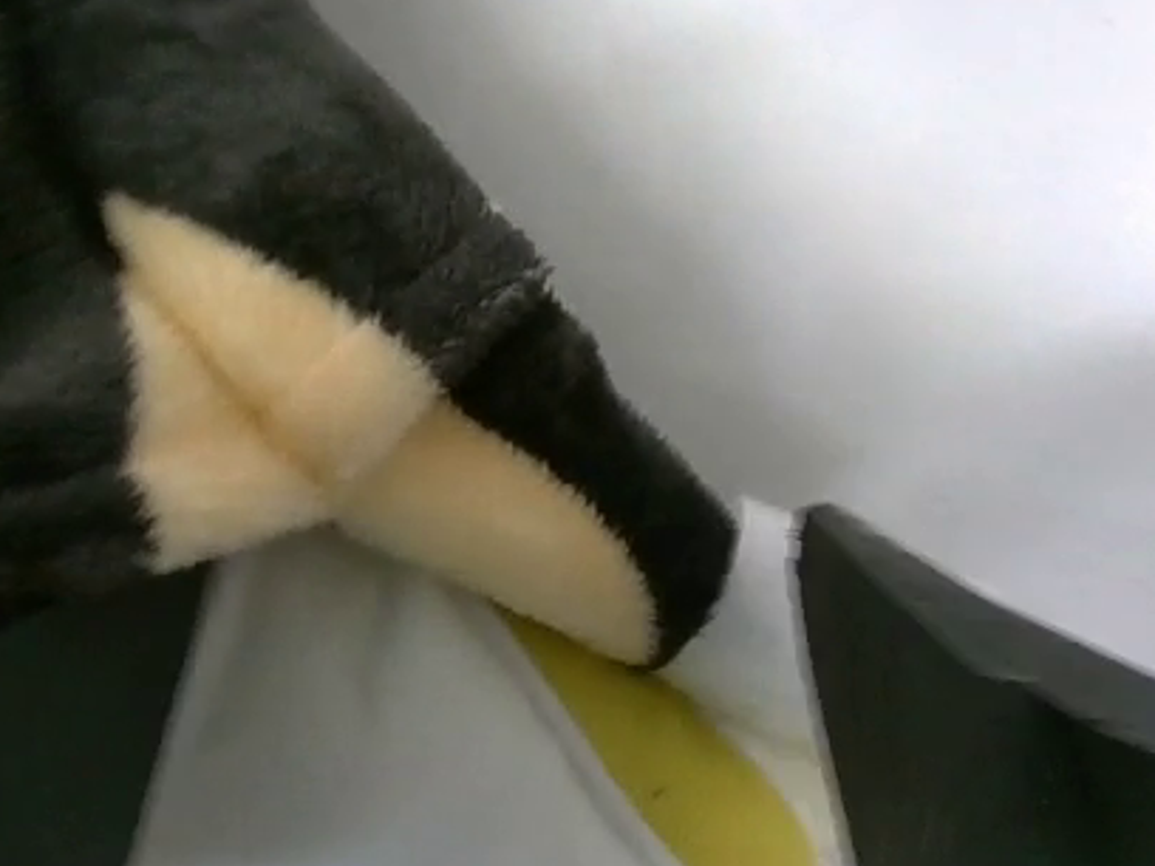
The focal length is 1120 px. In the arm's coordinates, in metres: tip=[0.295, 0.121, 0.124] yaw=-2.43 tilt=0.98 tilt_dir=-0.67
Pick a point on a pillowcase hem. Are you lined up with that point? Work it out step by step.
Pillowcase hem: pixel (312, 423)
Spot straight below the gripper: (492, 537)
Error right in the image ≈ -0.011 m
Error up in the image ≈ 0.013 m
Image right, in the arm's axes = (cos(yaw), sin(yaw)) = (cos(-2.43), sin(-2.43)) = (-0.757, -0.653)
Image up, in the arm's axes = (-sin(yaw), cos(yaw)) = (0.653, -0.757)
Move = error right × image right + error up × image up = -0.011 × (-0.757, -0.653) + 0.013 × (0.653, -0.757) = (0.017, -0.003) m
Target = tip + move = (0.295, 0.121) + (0.017, -0.003) = (0.312, 0.118) m
Length of the move = √(0.017² + (-0.003)²) = 0.017 m
Lined up (within 0.02 m)? 0.017 < 0.02, so yes
